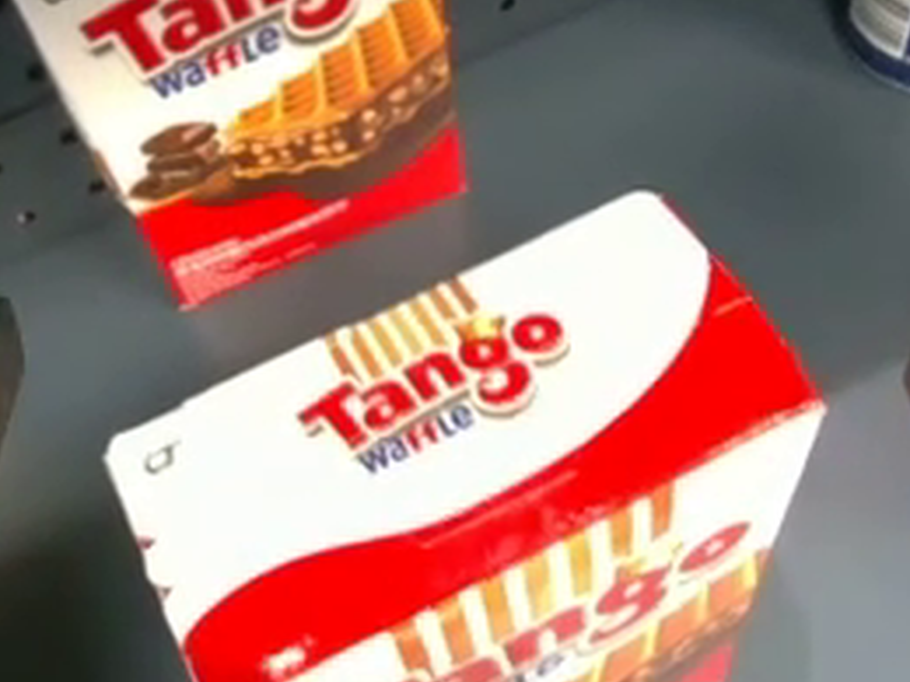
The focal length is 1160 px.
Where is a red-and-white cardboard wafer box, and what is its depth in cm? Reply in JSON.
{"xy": [456, 512], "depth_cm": 16.2}
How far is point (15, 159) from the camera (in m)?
0.354
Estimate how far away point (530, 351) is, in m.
0.173
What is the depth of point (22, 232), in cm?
37.6
